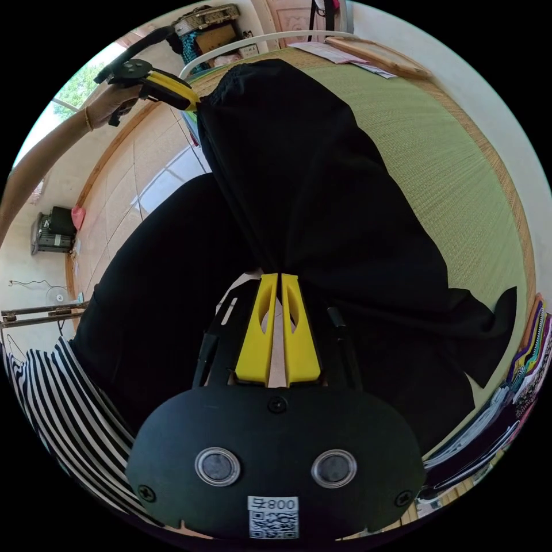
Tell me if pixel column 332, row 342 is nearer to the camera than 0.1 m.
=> yes
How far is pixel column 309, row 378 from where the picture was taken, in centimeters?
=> around 5.9 cm
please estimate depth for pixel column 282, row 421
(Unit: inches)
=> around 1.6 in
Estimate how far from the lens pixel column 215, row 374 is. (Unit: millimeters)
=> around 58 mm
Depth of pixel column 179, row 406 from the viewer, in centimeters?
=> around 4.0 cm
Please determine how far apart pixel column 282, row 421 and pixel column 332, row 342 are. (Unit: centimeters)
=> around 4.3 cm
